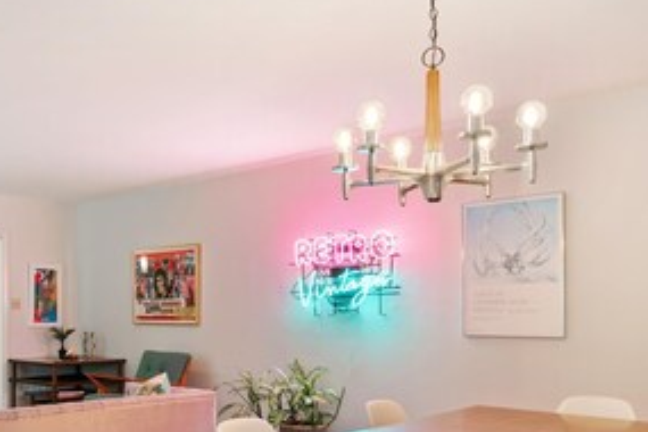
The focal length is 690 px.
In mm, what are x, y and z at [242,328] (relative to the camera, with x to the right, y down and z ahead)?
(-731, 1000, 5982)

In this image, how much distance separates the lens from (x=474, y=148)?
269 cm

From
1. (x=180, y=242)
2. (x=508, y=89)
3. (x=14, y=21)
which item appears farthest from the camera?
(x=180, y=242)

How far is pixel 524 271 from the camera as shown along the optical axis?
464 centimetres

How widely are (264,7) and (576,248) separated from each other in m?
2.54

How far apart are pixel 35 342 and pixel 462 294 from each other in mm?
4761

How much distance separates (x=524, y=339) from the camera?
15.1ft

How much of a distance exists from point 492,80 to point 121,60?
6.76 ft

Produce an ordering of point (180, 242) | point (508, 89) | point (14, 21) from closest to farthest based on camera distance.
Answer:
point (14, 21)
point (508, 89)
point (180, 242)

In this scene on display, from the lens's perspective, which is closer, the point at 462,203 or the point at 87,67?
the point at 87,67

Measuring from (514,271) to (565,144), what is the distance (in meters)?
0.81

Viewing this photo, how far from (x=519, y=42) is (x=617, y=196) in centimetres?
131

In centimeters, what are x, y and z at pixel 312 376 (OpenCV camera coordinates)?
(-10, 126, 535)

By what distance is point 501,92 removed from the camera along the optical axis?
445 centimetres

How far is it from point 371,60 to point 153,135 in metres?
1.89

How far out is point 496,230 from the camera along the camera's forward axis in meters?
4.77

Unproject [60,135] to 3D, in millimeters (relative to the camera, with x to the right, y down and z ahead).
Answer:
(-1896, -586, 4777)

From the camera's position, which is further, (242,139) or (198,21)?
(242,139)

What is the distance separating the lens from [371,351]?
520 cm

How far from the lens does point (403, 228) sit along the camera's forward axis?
17.0 ft

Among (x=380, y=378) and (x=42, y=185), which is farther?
(x=42, y=185)

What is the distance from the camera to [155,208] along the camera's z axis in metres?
6.81

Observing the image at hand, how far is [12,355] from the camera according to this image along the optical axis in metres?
6.88
